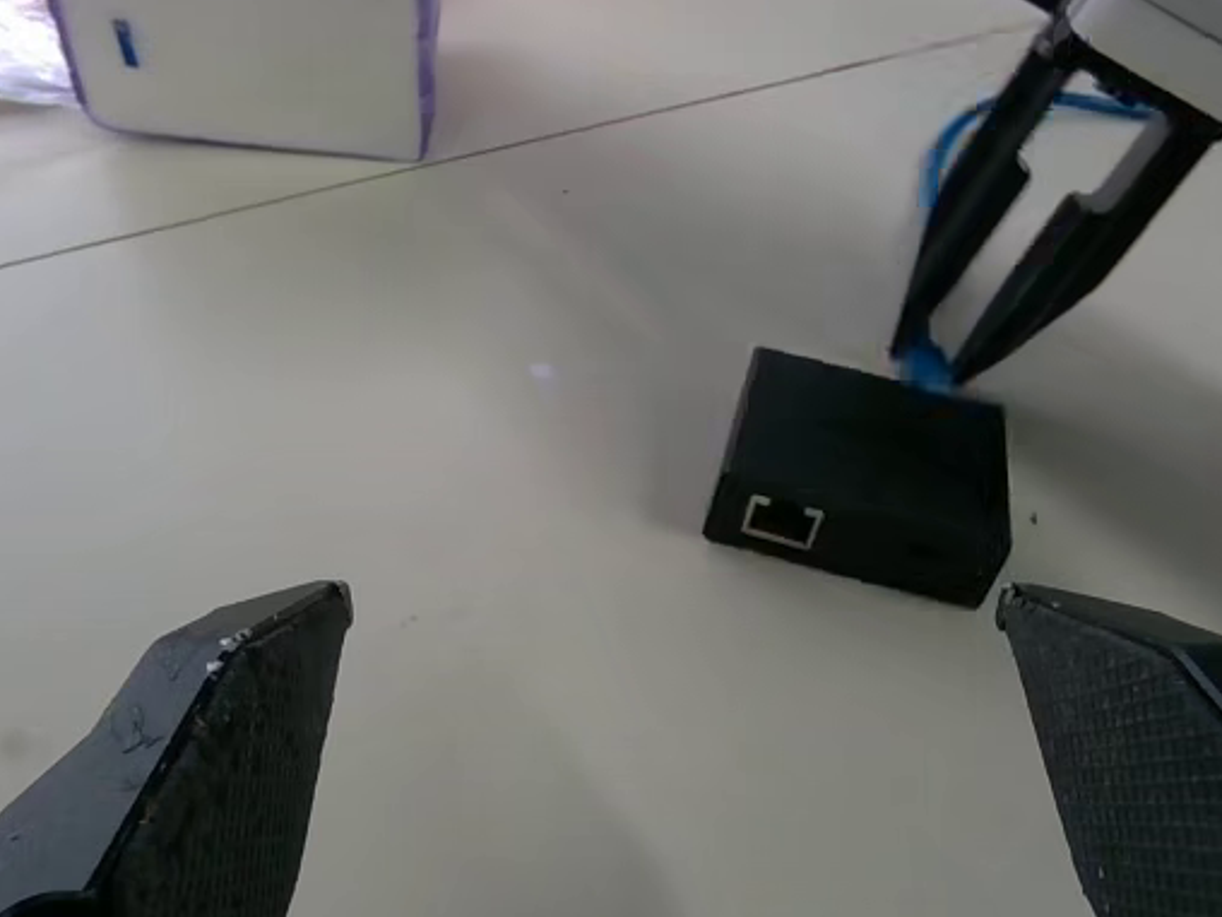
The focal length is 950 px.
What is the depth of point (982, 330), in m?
0.215
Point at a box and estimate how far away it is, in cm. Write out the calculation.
Position in the image: (862, 477)
Edges: (730, 443), (1008, 512)
Size in the image = √((1008 − 730)² + (512 − 443)²) = 286 px
Real size ≈ 5.4 cm
Depth = focal length × real size ÷ size in the image = 950 × 5.4 ÷ 286 = 17.9 cm
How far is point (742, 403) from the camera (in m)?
0.191
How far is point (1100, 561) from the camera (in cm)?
18.9
